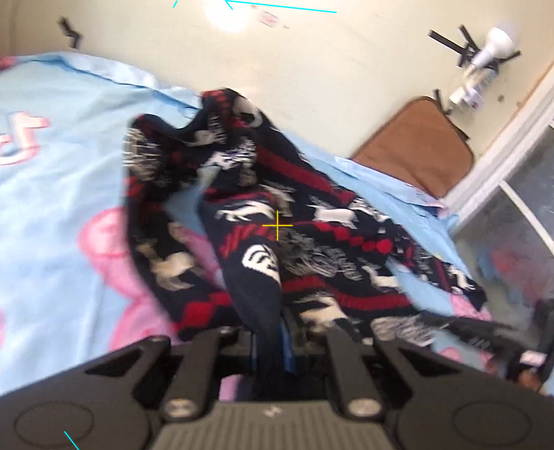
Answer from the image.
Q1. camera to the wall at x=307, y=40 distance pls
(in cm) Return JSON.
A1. {"answer_cm": 55}

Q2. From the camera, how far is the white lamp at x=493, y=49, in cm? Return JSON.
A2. {"answer_cm": 51}

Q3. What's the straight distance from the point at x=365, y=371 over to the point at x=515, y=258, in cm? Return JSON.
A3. {"answer_cm": 93}

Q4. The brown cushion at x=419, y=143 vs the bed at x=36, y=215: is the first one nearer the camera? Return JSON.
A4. {"answer": false}

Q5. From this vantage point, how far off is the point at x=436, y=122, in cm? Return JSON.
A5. {"answer_cm": 69}

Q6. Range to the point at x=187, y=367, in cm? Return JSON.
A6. {"answer_cm": 7}

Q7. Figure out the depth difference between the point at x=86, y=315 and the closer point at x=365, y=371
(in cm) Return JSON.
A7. {"answer_cm": 12}

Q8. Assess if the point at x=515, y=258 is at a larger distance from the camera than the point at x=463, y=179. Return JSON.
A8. {"answer": false}

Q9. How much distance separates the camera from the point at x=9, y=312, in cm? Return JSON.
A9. {"answer_cm": 15}

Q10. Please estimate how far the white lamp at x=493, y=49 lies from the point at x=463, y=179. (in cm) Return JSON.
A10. {"answer_cm": 45}

